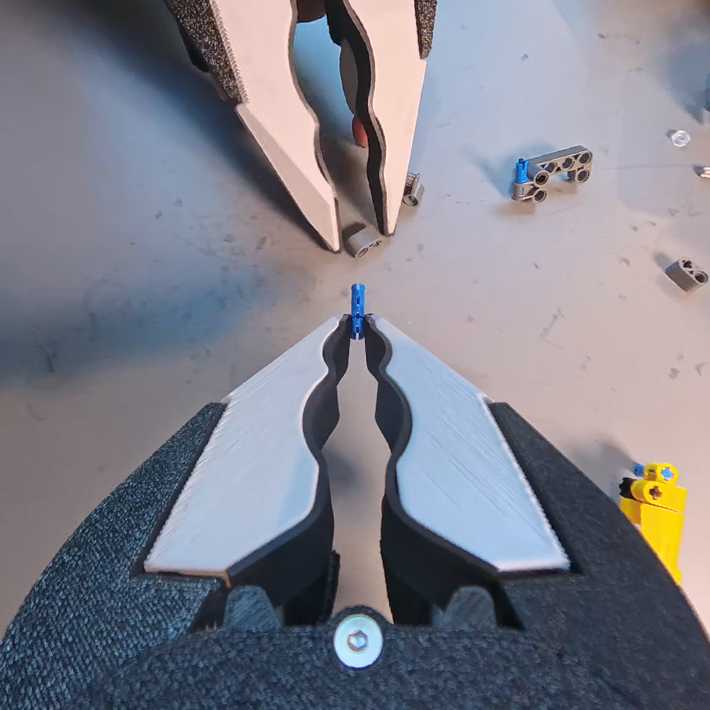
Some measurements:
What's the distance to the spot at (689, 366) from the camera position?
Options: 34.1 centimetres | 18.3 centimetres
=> 18.3 centimetres
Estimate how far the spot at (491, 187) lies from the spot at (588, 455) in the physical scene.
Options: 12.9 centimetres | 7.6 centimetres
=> 12.9 centimetres
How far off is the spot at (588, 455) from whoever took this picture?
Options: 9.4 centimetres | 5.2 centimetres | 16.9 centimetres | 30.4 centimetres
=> 16.9 centimetres
